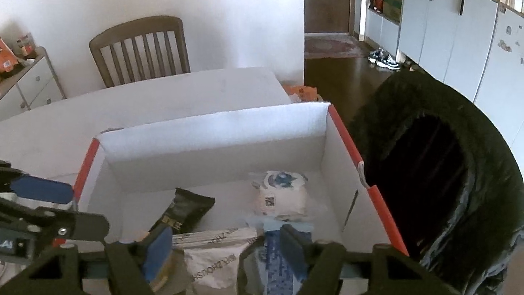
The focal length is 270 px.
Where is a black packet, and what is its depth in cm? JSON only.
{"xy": [188, 207], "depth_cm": 29.8}
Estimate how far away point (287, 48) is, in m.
1.21
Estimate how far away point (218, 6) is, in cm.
105.1
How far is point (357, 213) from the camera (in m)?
0.23
